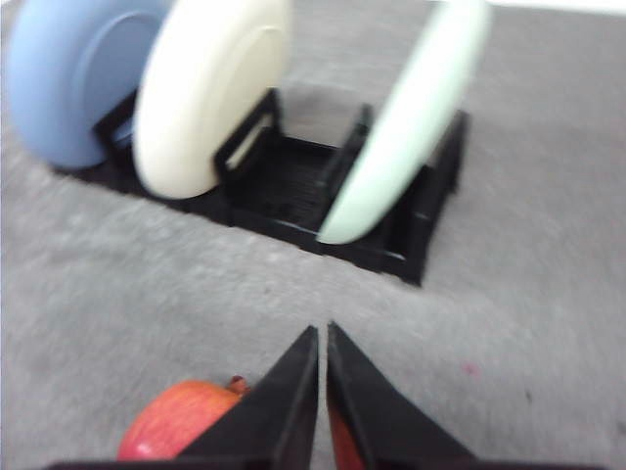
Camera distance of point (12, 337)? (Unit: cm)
Approximately 34.1 cm.
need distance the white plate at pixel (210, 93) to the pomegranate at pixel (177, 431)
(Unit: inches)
Approximately 8.1 in.
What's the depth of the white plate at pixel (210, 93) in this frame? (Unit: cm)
Approximately 29.7 cm.
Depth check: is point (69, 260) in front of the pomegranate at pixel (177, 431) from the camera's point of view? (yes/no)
No.
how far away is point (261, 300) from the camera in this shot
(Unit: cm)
Approximately 34.3 cm.
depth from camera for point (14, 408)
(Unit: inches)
Approximately 12.0 in.
